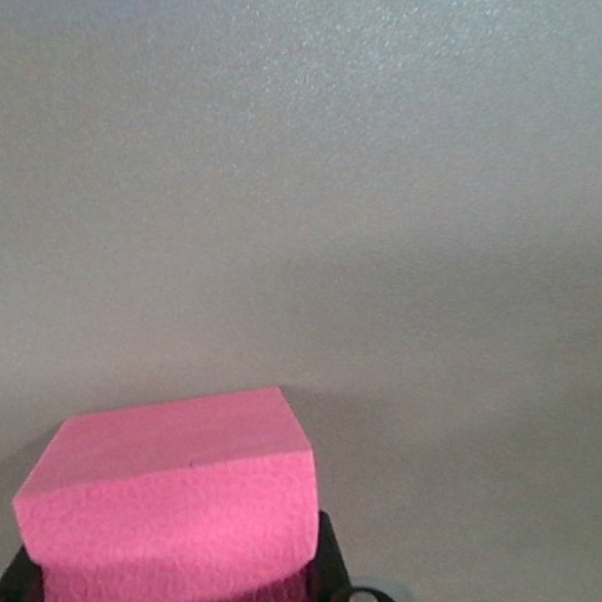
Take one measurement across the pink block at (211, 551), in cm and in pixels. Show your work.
Real span: about 5.6 cm
Edges: (46, 575), (316, 536)
Span in the image = sqrt((316 - 46)^2 + (575 - 536)^2) = 273 px
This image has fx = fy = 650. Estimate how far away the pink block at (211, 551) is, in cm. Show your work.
Distance from the camera = focal length * real span / span in the image = 650 * 5.6 / 273 = 13.3 cm
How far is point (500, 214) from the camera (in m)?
0.19
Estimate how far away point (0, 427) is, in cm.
18.5
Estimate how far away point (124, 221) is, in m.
0.18
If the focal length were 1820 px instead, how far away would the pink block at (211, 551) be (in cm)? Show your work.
Distance from the camera = focal length * real span / span in the image = 1820 * 5.6 / 273 = 37.3 cm
